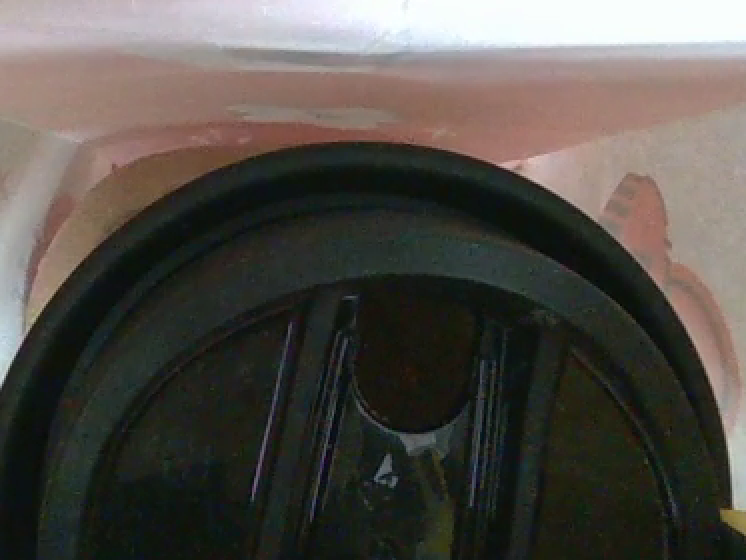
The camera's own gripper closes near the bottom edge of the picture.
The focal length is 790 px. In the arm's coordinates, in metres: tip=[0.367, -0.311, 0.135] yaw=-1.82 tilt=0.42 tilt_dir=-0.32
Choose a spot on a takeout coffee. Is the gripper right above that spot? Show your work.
Takeout coffee: pixel (363, 465)
Spot straight below the gripper: (285, 541)
Error right in the picture ≈ 0.009 m
Error up in the picture ≈ 0.009 m
Picture right, in the arm's axes = (cos(yaw), sin(yaw)) = (cos(-1.82), sin(-1.82)) = (-0.247, -0.969)
Picture up, in the arm's axes = (-sin(yaw), cos(yaw)) = (0.969, -0.247)
Move = error right × picture right + error up × picture up = 0.009 × (-0.247, -0.969) + 0.009 × (0.969, -0.247) = (0.006, -0.011) m
Goal = tip + move = (0.367, -0.311) + (0.006, -0.011) = (0.373, -0.322) m
Length of the move = √(0.006² + (-0.011)²) = 0.013 m
Lined up (within 0.02 m)? 0.013 < 0.02, so yes
